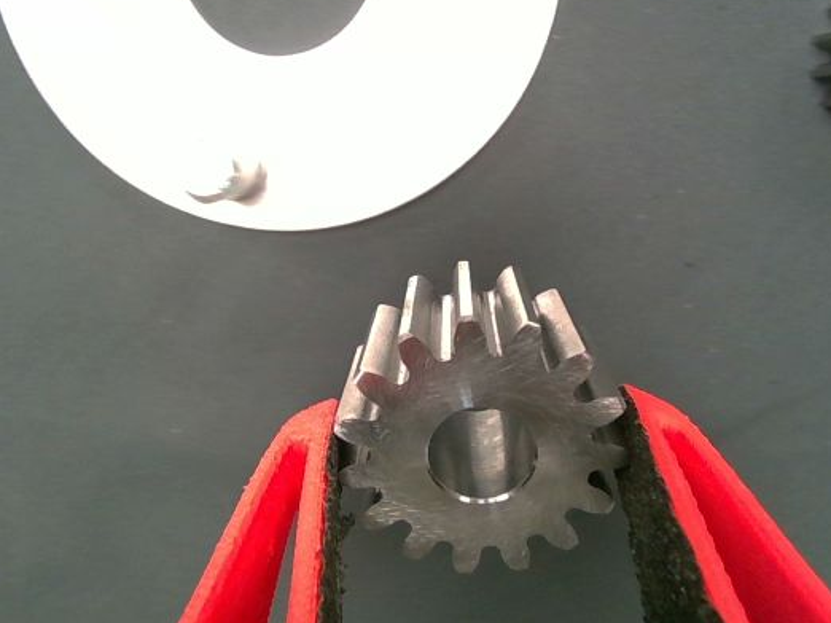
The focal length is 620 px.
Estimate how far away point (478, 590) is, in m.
0.187
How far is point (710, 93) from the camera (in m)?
0.162
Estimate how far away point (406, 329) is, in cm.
8.2
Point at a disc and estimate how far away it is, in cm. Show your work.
Pixel: (358, 121)
Opposite edges: (18, 51), (542, 51)
Size in the image = 542 - 18 = 524 px
Physical size ≈ 13.1 cm
Depth = focal length * physical size / size in the image = 620 * 13.1 / 524 = 15.5 cm
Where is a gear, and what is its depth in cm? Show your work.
Pixel: (475, 408)
Opposite edges: (349, 378), (623, 461)
Size in the image = sqrt((623 - 349)^2 + (461 - 378)^2) = 286 px
Physical size ≈ 4.0 cm
Depth = focal length * physical size / size in the image = 620 * 4.0 / 286 = 8.7 cm
